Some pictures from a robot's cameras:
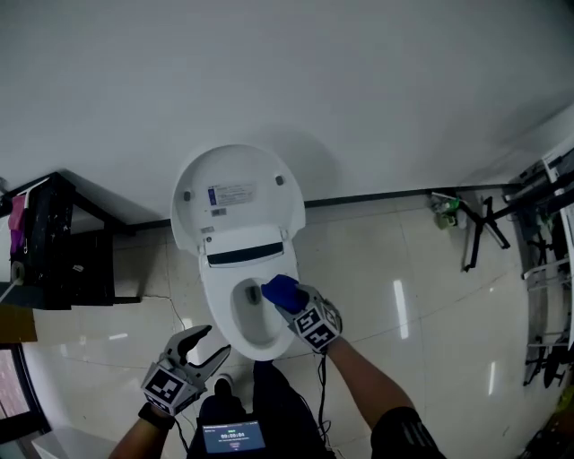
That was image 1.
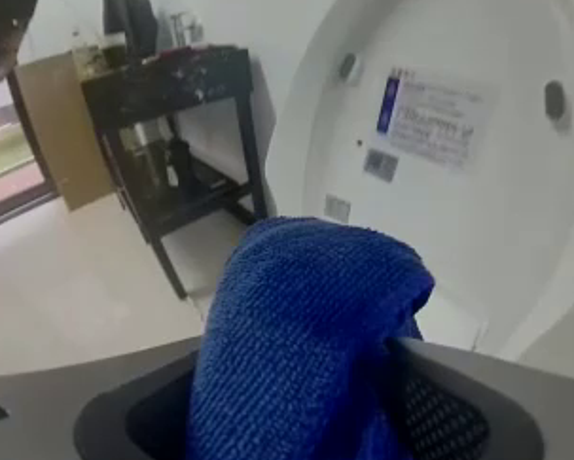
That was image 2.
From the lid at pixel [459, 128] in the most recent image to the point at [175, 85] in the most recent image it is 724mm.
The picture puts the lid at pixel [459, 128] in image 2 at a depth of 335mm.
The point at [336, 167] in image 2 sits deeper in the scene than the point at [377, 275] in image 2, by 447mm.
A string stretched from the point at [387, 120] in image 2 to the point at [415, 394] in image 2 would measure 414mm.
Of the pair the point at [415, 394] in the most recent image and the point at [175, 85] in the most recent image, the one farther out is the point at [175, 85] in the most recent image.
